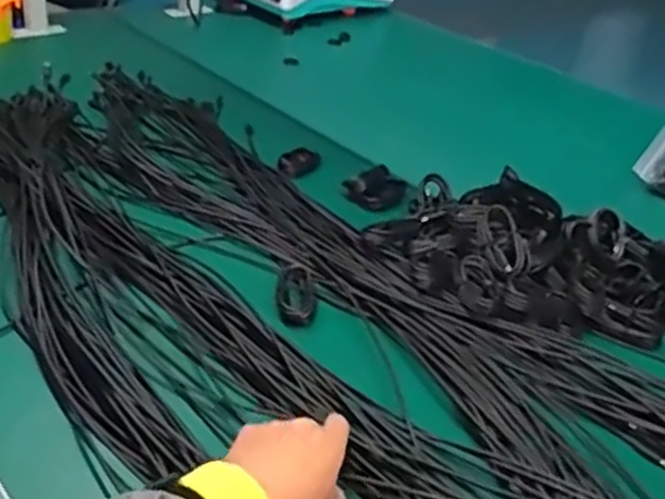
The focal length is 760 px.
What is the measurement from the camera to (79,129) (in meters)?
1.046

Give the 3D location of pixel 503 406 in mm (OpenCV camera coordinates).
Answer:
(143, 132, 640)

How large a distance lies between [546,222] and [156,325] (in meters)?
0.467

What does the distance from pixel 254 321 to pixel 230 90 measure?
1.963 feet

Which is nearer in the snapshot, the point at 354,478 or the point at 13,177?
the point at 354,478

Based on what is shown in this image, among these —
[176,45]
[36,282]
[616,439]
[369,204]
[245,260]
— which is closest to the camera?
[616,439]

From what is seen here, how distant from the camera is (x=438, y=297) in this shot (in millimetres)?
760

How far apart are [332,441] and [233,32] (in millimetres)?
1225

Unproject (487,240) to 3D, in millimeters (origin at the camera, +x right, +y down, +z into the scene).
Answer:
(162, -10, 802)

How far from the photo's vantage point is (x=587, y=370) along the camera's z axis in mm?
684

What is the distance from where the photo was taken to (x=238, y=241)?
84.1cm

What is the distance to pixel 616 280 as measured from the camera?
2.739 feet

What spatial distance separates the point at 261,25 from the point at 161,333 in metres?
1.106

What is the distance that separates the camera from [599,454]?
1.989ft

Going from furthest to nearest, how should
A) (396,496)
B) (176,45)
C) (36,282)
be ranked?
(176,45)
(36,282)
(396,496)

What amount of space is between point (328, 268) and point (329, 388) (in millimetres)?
192

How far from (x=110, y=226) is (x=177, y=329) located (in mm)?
191

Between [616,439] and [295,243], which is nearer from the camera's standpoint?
[616,439]

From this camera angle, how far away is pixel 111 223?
830mm

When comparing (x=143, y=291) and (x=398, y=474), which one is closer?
(x=398, y=474)

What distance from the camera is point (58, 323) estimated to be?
670mm

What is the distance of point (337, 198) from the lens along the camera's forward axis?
1.034m

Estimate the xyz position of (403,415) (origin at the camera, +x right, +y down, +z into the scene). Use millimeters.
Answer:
(59, 139, 636)
